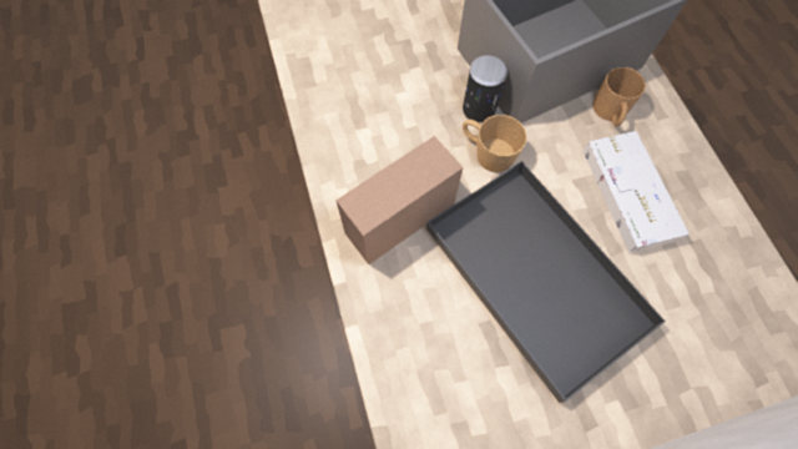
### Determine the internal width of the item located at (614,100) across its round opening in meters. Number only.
0.068

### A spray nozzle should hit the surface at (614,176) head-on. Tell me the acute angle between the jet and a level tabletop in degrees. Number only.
89

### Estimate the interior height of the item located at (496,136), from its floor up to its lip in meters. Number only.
0.066

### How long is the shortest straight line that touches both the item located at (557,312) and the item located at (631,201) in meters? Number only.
0.053

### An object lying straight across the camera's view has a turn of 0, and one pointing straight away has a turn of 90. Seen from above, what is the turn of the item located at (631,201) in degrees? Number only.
76

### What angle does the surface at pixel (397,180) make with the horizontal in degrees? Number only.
0

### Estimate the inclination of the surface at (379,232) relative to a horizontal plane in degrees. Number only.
89

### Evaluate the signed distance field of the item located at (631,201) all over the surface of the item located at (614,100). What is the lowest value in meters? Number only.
0.019

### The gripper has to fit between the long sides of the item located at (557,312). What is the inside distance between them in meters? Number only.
0.206

